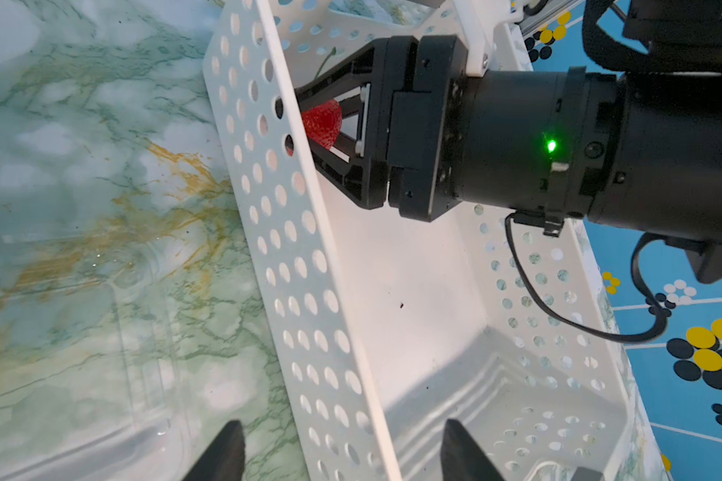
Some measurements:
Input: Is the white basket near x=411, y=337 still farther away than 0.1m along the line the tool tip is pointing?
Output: yes
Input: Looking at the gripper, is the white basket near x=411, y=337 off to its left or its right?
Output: right
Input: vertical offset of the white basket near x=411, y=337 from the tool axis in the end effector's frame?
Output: down 0.090m
